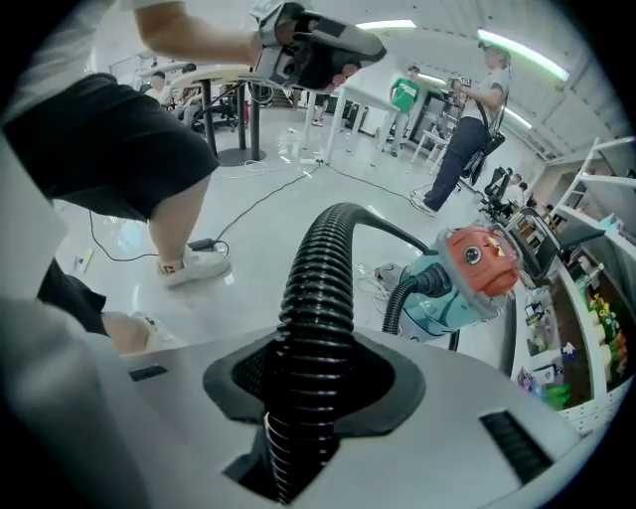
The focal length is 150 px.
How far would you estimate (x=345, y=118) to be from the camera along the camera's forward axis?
432.8 centimetres

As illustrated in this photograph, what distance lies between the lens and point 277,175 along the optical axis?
1.090 meters

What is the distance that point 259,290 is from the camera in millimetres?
524

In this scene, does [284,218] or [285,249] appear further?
[284,218]

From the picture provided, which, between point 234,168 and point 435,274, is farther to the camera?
point 234,168

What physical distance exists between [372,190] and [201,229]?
130.8 cm

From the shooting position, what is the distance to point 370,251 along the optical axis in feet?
2.489

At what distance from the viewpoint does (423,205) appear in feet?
4.345

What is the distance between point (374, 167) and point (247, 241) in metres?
1.845

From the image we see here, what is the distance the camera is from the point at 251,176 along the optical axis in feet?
3.368

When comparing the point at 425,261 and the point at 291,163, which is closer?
the point at 425,261

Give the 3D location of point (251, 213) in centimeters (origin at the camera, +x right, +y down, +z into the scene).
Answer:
(-33.9, -20.8, 77.1)

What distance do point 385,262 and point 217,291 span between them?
0.764 meters

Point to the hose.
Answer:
(323,268)

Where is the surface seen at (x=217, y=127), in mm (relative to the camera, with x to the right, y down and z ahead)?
(-1929, -2461, 2162)

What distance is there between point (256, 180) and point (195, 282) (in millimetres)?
824

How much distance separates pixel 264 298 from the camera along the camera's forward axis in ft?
1.669

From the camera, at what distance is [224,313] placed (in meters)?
0.449
